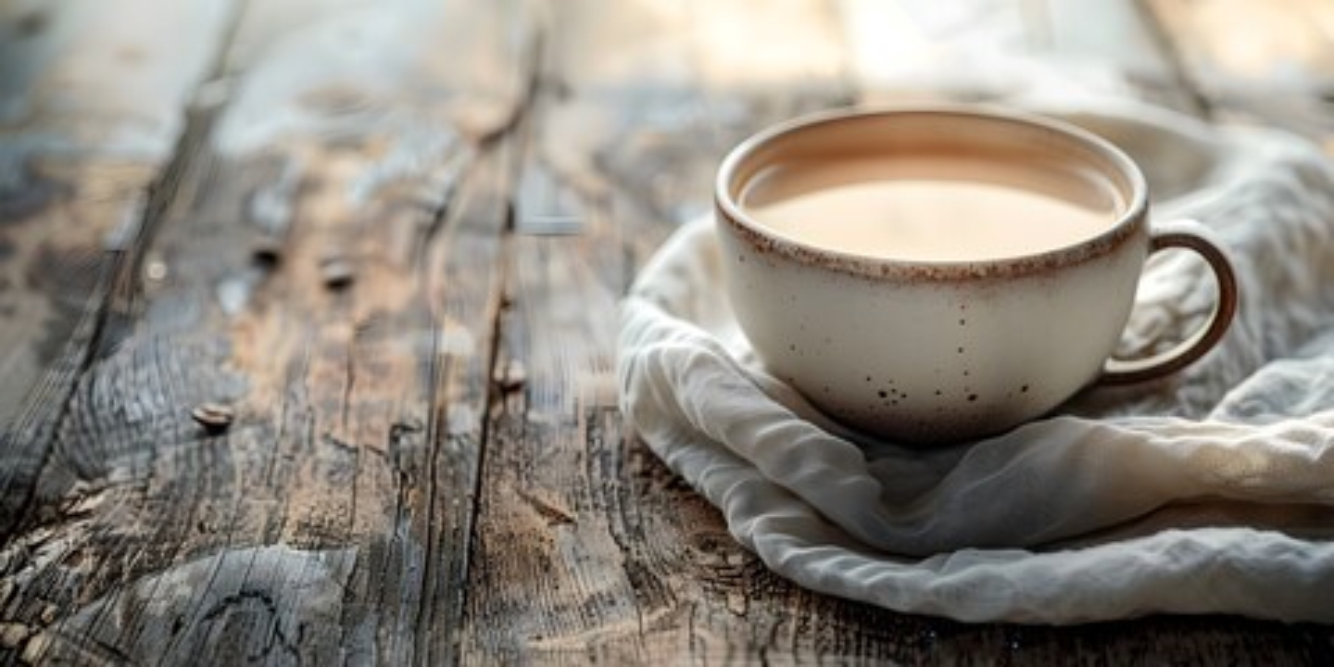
- length of the coffee cup: 12 centimetres
- the mug rim real-world length: 10 centimetres
- object width the mug handle: 3 centimetres
- max dimension of the coffee: 9 centimetres
- the mug handle size along longest axis: 4 centimetres
- the coffee distance from lens: 65 centimetres
